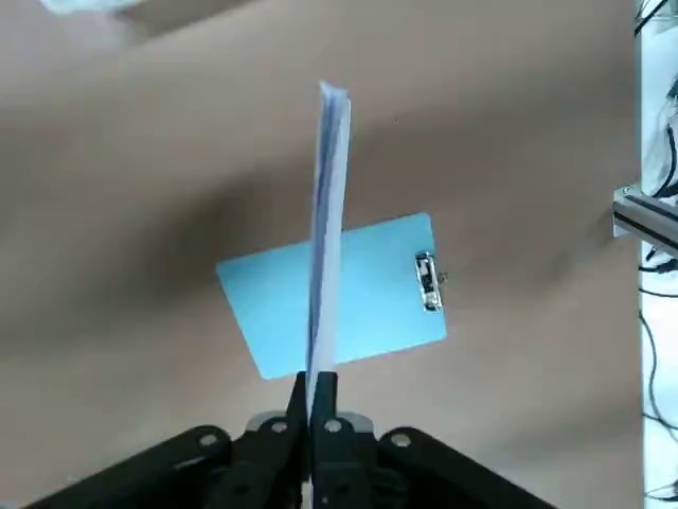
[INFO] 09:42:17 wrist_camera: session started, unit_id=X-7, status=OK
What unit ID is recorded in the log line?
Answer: X-7
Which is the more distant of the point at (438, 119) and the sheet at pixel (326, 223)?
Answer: The point at (438, 119) lies farther out.
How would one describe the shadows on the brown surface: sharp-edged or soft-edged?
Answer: Soft-edged
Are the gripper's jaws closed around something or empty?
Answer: Closed around something
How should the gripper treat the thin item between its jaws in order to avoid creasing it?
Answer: It should hold the item with a gentle, even grip and move it slowly.
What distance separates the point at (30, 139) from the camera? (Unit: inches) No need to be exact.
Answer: 19 in or so.
